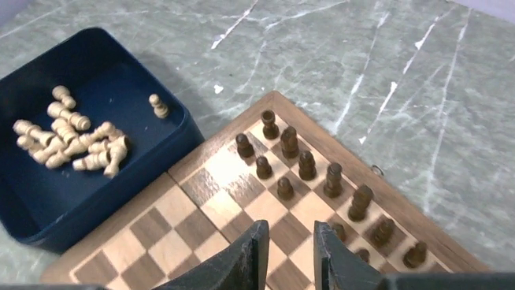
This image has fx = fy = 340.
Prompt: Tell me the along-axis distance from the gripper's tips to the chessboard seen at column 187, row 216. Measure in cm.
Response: The chessboard seen at column 187, row 216 is 10.2 cm ahead.

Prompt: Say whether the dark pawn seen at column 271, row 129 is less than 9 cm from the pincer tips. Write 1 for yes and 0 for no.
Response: 0

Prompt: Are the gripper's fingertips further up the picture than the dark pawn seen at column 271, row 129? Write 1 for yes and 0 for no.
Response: 0.

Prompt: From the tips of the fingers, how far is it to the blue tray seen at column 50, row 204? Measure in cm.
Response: 32.8 cm, roughly.

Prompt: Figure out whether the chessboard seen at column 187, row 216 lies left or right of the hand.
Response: Confirmed: left.

